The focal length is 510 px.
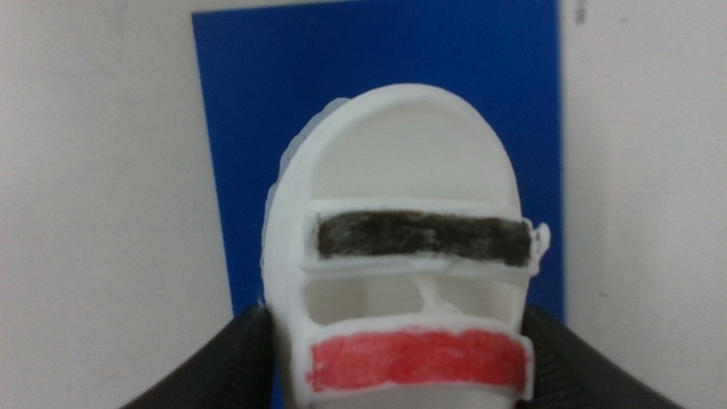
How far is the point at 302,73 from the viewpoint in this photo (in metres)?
0.151

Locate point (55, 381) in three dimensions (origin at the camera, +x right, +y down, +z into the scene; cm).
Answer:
(-9.7, 5.6, 16.6)

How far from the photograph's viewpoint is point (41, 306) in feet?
0.528

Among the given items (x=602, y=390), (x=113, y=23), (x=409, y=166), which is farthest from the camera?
(x=113, y=23)

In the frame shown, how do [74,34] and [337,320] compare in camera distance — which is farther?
[74,34]

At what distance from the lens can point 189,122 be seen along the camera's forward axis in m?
0.154

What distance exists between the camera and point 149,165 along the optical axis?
0.157m

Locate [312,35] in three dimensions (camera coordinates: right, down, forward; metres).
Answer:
(-0.012, -0.050, 0.149)

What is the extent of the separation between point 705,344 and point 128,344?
18.8cm

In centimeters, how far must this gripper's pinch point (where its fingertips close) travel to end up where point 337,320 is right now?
2.9

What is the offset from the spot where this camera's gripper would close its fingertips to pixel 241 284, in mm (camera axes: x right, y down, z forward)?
(-43, -8, 41)

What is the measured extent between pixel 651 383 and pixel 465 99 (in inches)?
4.46

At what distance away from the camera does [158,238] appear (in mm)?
160

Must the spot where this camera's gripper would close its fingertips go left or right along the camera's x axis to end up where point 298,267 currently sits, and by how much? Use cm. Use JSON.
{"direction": "left", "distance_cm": 1.8}

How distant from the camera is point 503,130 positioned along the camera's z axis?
15.5 cm

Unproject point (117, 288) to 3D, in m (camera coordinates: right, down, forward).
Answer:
(-0.075, 0.025, 0.161)

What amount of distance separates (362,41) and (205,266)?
84 mm

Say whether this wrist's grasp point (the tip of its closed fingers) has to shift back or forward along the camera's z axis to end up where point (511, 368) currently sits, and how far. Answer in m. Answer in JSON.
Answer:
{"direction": "back", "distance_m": 0.027}

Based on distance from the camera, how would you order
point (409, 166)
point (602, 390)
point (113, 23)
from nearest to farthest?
point (602, 390)
point (409, 166)
point (113, 23)

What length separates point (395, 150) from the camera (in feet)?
0.337

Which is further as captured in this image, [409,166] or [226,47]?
[226,47]

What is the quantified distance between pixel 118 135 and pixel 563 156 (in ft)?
0.441

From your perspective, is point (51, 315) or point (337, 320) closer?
point (337, 320)

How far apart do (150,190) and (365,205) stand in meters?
0.090

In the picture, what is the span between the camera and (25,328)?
16.2cm

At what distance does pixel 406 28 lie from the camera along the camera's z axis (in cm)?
14.9

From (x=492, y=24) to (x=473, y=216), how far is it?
0.079 meters
